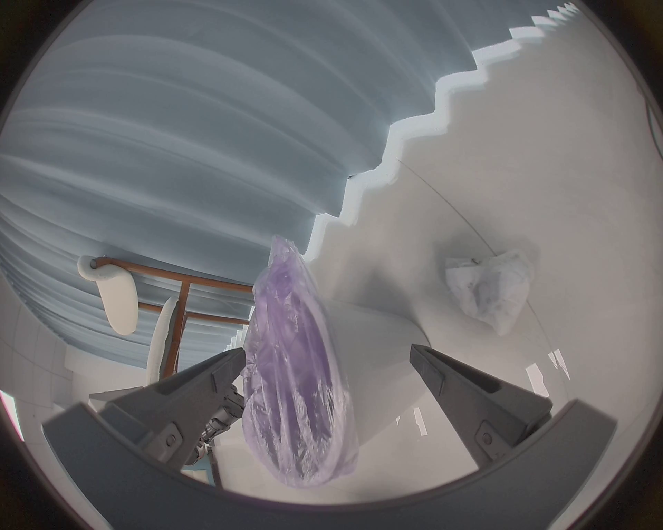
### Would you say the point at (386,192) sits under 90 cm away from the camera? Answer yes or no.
Yes.

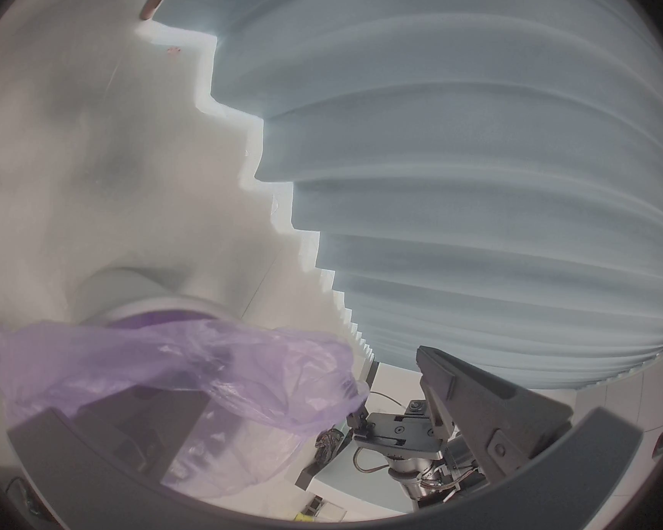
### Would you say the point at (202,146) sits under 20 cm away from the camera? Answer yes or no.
No.

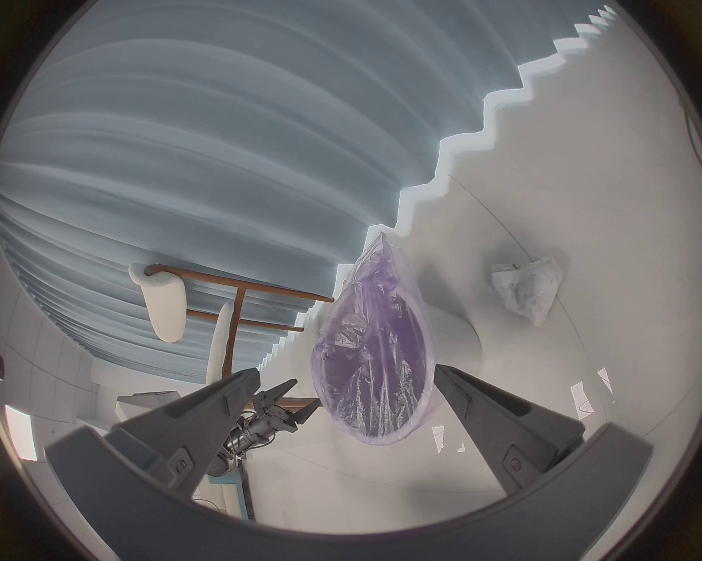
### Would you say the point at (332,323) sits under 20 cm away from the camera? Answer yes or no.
No.

